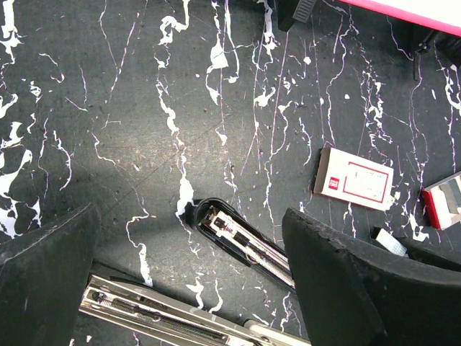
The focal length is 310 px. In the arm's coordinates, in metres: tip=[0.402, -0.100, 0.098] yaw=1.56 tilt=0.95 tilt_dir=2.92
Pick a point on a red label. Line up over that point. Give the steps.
Red label: at (333, 184)
Where the gripper would land: (158, 204)
Gap right in the picture ≈ 0.142 m
Gap up in the picture ≈ 0.016 m
Picture right, in the arm's axes = (cos(yaw), sin(yaw)) = (cos(1.56), sin(1.56)) = (0.011, 1.000)
Picture up, in the arm's axes = (-sin(yaw), cos(yaw)) = (-1.000, 0.011)
Move = gap right × picture right + gap up × picture up = 0.142 × (0.011, 1.000) + 0.016 × (-1.000, 0.011) = (-0.014, 0.142) m
Goal = tip + move = (0.402, -0.100) + (-0.014, 0.142) = (0.388, 0.042) m
Distance to move = √((-0.014)² + 0.142²) = 0.143 m
Lined up to begin with (within 0.02 m)? 0.143 ≥ 0.02, so no
